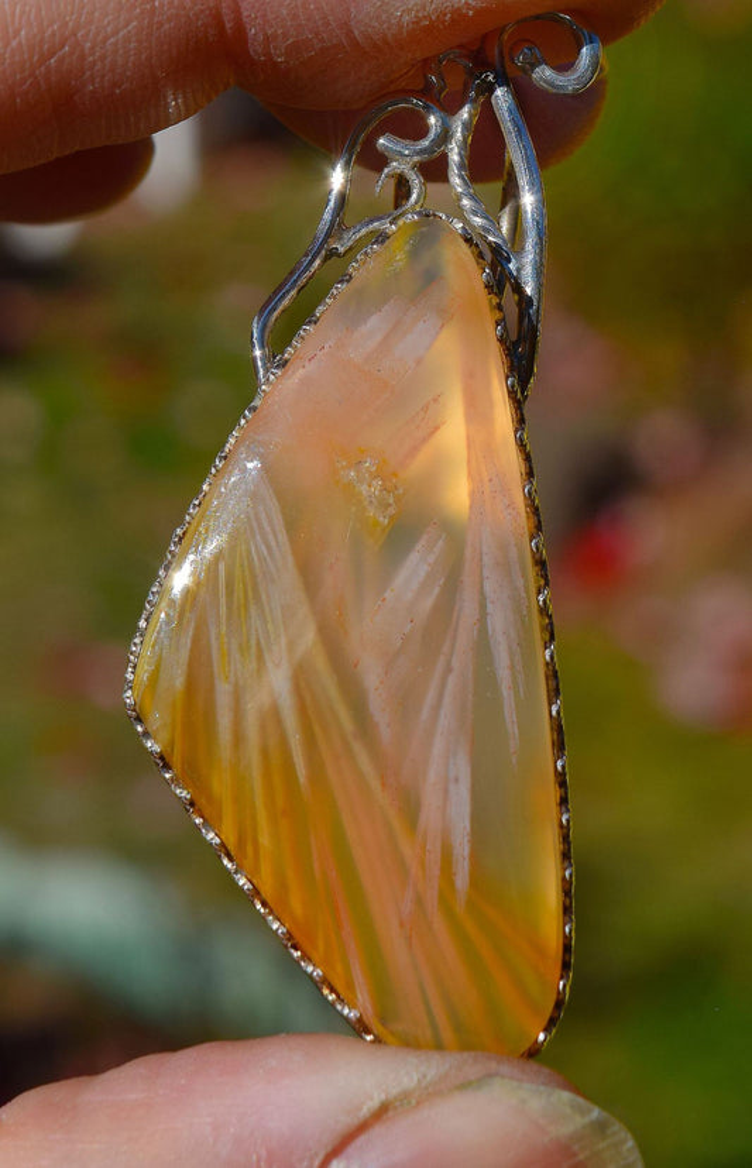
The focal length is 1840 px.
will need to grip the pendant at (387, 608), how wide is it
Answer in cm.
2.4
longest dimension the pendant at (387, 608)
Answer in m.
0.059
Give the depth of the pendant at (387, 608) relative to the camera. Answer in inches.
4.4
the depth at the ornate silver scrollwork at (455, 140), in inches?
4.7
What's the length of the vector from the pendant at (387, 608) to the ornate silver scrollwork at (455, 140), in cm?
3.2
